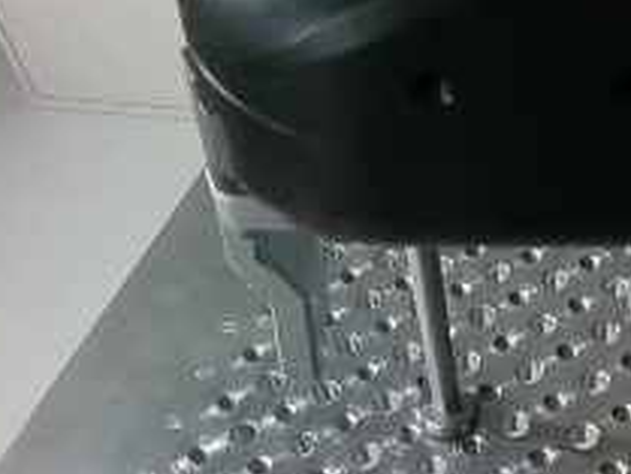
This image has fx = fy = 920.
Question: Distance between point (58, 336) and point (608, 415) please
[1] 120 centimeters
[2] 25 centimeters
[3] 12 centimeters
[4] 55 centimeters
Answer: [1] 120 centimeters

Question: Estimate how far from the lens point (167, 237) is.
[1] 36 centimeters
[2] 59 centimeters
Answer: [1] 36 centimeters

Question: Is point (119, 321) less than 20 centimeters out from the lens?
[1] Yes
[2] No
Answer: [2] No

Question: Which of point (608, 415) and point (76, 212) is at the front, depth-wise?
[1] point (76, 212)
[2] point (608, 415)
Answer: [2] point (608, 415)

Question: At what distance from the camera does point (369, 264) appear?
[1] 51 centimeters
[2] 32 centimeters
Answer: [2] 32 centimeters

Question: What's the z-distance of point (617, 448) from the camera?
[1] 49 centimeters
[2] 25 centimeters
Answer: [2] 25 centimeters

Question: distance camera point (58, 336)
[1] 88 centimeters
[2] 57 centimeters
[3] 37 centimeters
[4] 136 centimeters
Answer: [4] 136 centimeters

